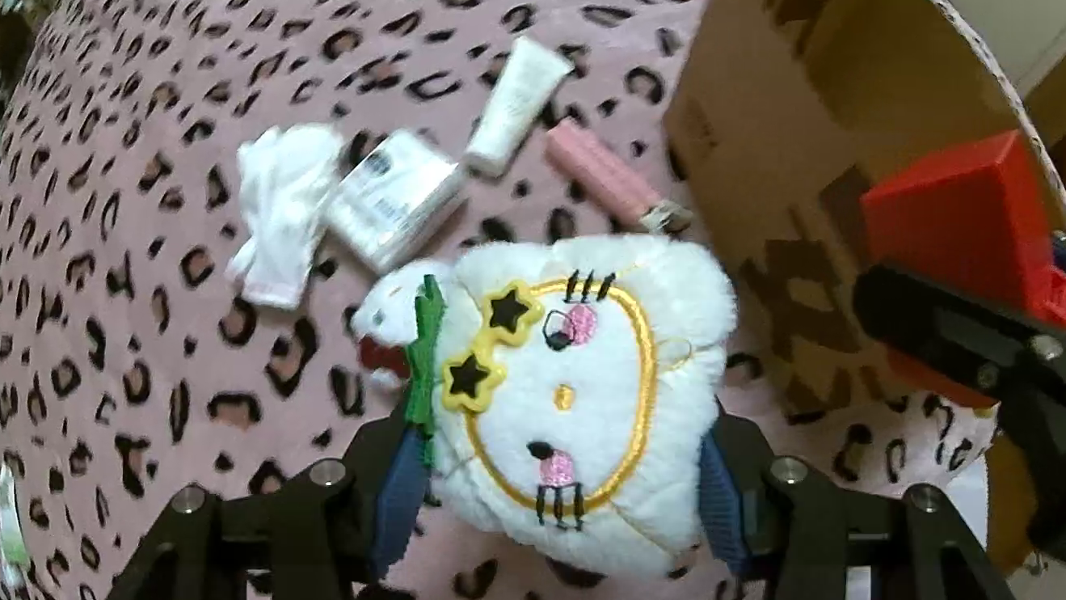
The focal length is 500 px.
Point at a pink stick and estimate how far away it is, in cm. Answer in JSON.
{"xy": [613, 179], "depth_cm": 31.4}
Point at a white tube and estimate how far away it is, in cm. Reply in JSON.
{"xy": [516, 106], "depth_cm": 32.2}
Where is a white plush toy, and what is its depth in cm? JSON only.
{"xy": [580, 393], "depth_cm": 8.9}
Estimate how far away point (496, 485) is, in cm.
8.9
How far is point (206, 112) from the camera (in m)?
0.332
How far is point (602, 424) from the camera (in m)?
0.087
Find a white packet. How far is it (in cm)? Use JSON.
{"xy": [402, 199], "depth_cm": 28.3}
